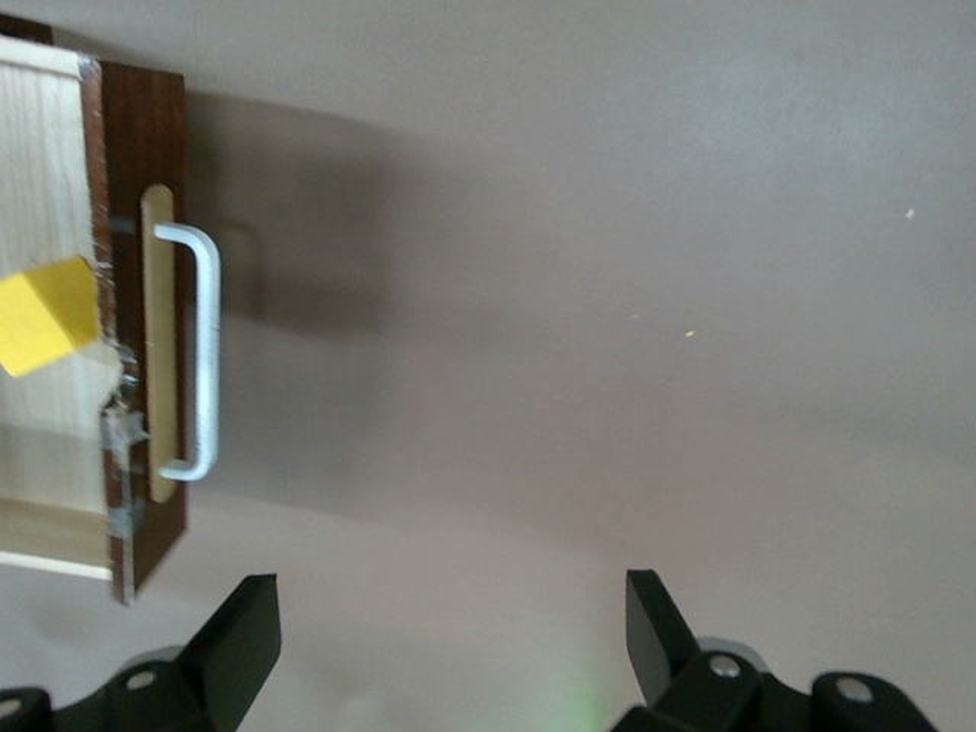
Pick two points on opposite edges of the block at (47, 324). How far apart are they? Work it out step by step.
True size ~ 5.1 cm
Endpoints: (33, 269), (57, 359)
Apparent size = sqrt((57 - 33)**2 + (359 - 269)**2) = 93 px
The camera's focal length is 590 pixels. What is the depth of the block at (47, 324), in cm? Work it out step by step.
Distance = focal length * true size / apparent size = 590 * 5.1 / 93 = 32.4 cm
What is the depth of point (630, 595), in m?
0.143
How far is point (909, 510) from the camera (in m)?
0.500
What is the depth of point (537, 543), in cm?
54.9
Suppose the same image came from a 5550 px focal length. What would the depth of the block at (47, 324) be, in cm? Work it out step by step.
Distance = focal length * true size / apparent size = 5550 * 5.1 / 93 = 304.4 cm
